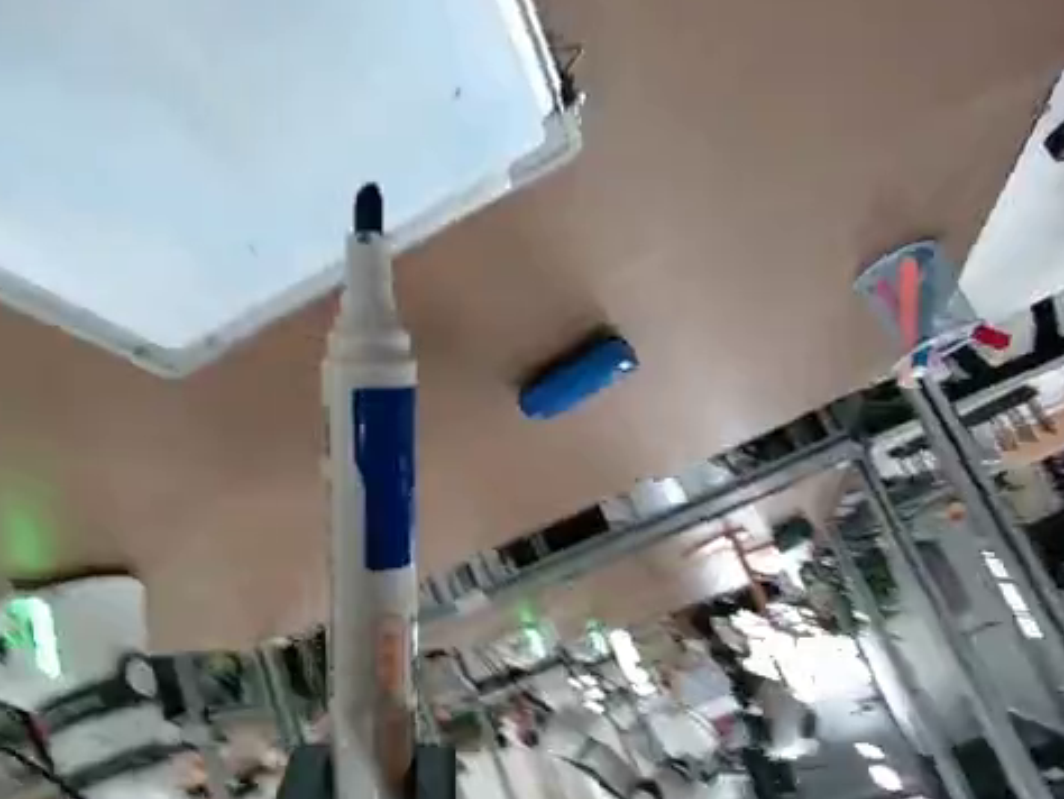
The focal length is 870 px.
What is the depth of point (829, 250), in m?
0.788
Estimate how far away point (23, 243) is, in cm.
42.0
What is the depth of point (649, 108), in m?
0.503
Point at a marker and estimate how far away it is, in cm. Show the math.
Pixel: (369, 609)
Edges: (331, 588), (416, 588)
Apparent span = 416 - 331 = 85 px
True span: about 1.3 cm
Distance = focal length * true span / apparent span = 870 * 1.3 / 85 = 13.3 cm
